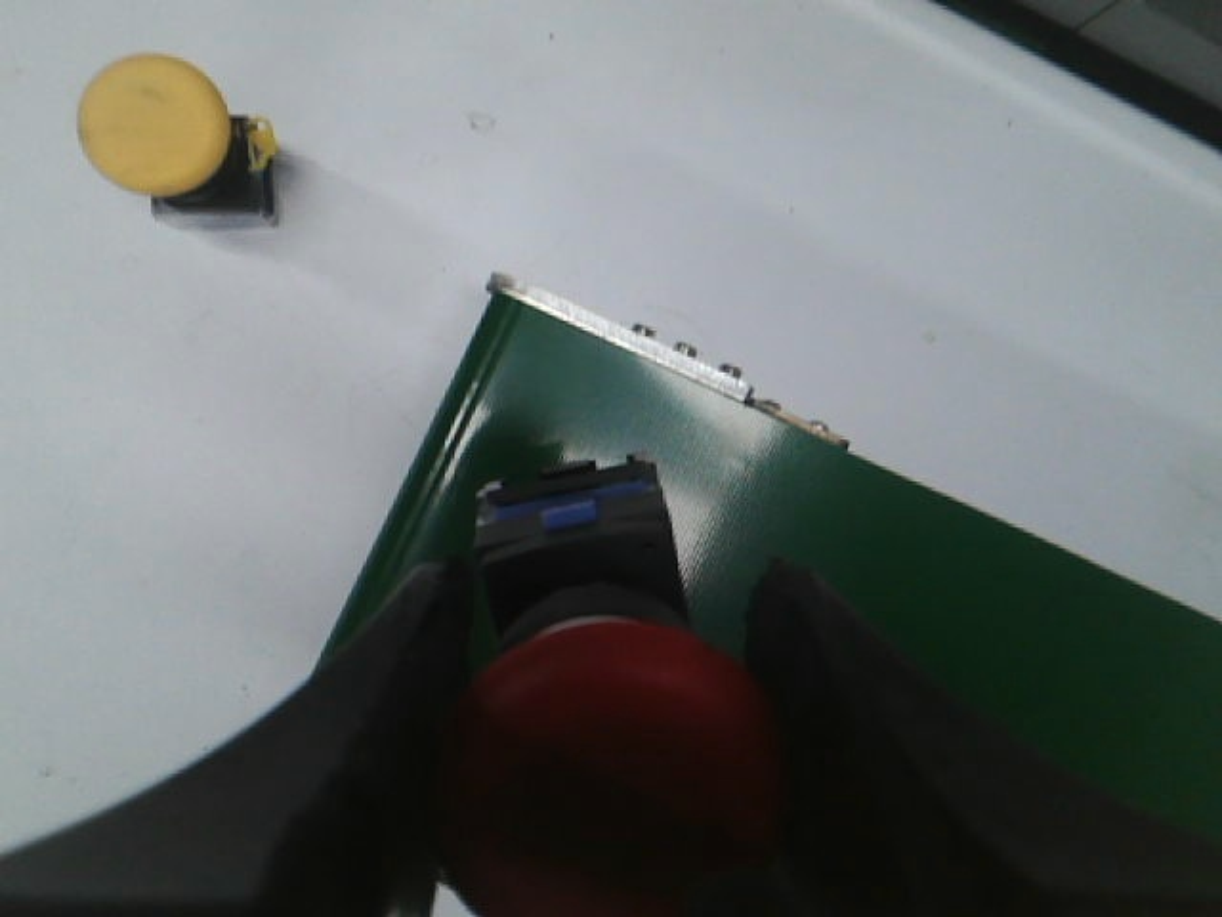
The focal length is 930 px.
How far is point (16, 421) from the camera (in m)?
0.307
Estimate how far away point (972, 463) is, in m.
0.346
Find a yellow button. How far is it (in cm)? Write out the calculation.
Location: (155, 115)
Opposite edges: (154, 54), (154, 195)
Apparent size = 195 - 54 = 141 px
Physical size ≈ 3.7 cm
Depth = focal length × physical size / apparent size = 930 × 3.7 / 141 = 24.4 cm
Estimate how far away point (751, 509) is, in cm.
26.5
